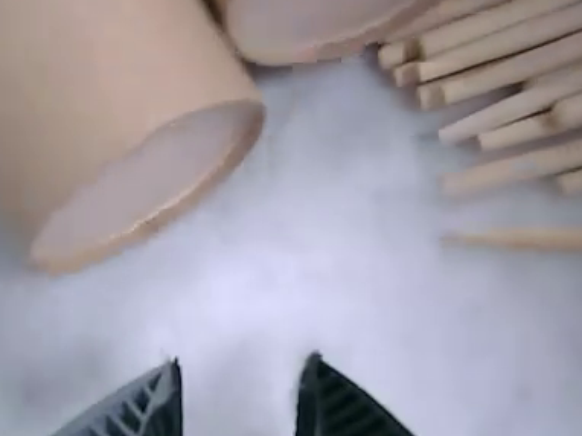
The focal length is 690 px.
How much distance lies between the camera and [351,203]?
0.150 meters

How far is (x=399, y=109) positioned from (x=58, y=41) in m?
0.077

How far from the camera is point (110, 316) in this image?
150 millimetres

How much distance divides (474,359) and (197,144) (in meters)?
0.069

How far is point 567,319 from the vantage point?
0.139 metres

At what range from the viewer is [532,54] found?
0.146 meters

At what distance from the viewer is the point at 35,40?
0.106 m

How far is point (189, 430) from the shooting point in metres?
0.141

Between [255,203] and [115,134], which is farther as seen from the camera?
[255,203]

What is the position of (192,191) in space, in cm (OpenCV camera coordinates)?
(-2.1, -0.6, 14.7)

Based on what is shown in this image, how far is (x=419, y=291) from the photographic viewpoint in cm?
14.4

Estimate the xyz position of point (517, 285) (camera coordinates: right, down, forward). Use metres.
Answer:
(0.045, 0.014, 0.142)

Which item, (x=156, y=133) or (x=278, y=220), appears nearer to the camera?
(x=156, y=133)

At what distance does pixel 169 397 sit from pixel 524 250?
77 millimetres

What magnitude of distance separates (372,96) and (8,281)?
9.3 centimetres

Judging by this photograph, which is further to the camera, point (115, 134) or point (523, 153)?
point (523, 153)

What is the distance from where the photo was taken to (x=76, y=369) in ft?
0.483

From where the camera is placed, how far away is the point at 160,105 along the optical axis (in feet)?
0.362

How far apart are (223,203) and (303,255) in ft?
0.072

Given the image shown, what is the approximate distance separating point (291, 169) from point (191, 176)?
25 mm

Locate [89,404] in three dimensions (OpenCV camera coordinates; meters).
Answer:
(-0.044, 0.041, 0.145)
